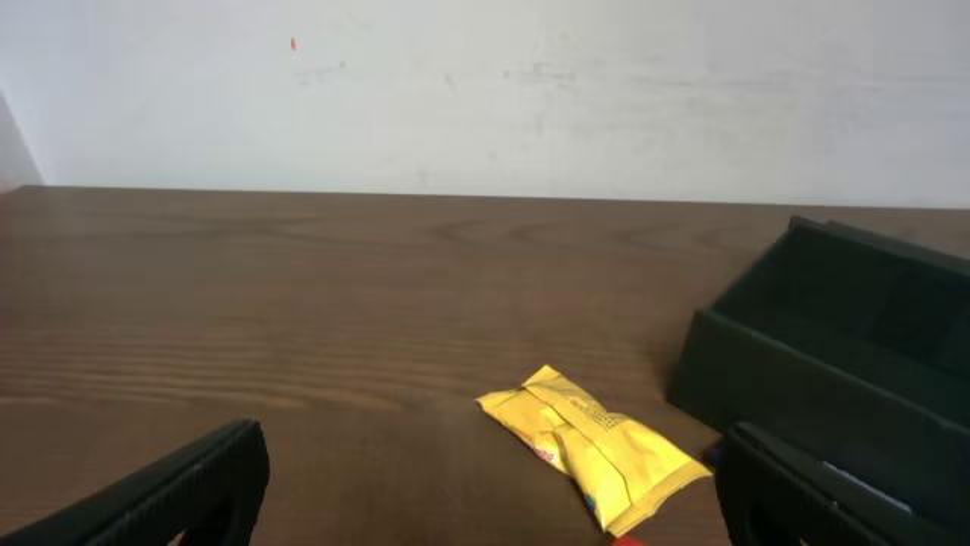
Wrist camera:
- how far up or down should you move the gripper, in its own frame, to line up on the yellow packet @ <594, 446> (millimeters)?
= down by 127
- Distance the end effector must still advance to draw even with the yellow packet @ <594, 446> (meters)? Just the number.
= 0.125
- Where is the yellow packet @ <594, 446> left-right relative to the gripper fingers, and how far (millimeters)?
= right by 58
